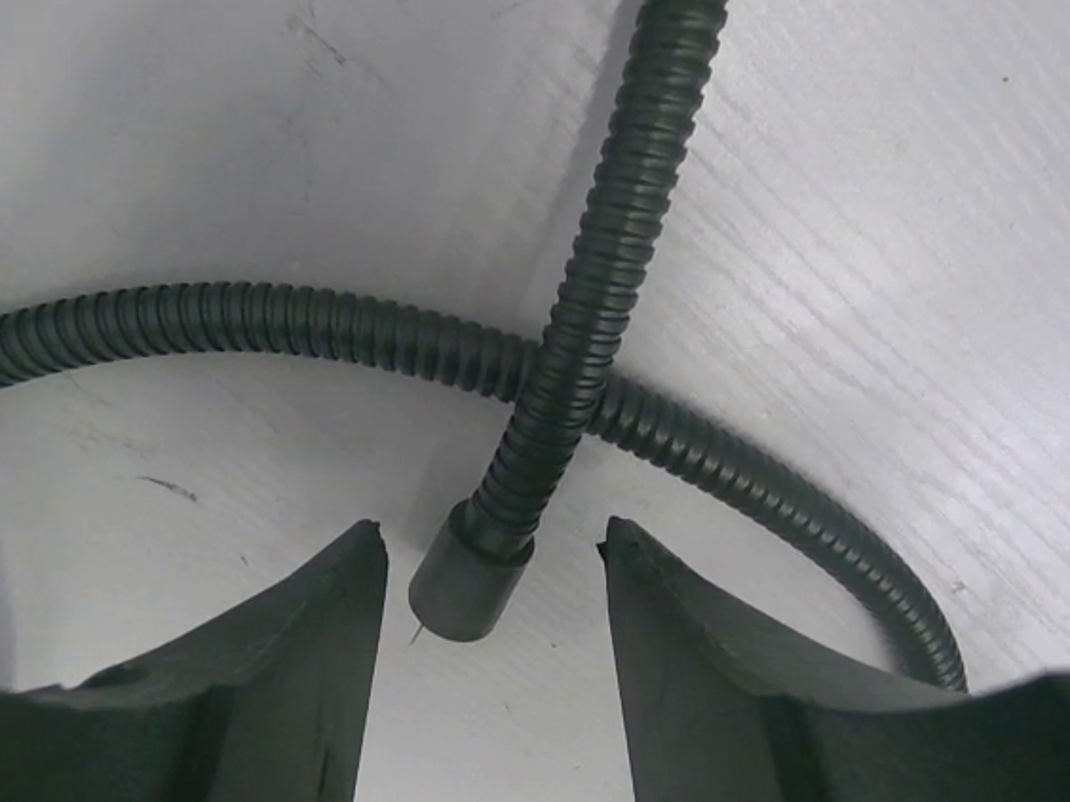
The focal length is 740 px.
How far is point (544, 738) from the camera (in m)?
0.206
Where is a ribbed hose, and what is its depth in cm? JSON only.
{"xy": [675, 44], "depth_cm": 11.5}
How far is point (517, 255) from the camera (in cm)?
14.5
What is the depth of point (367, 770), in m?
0.214
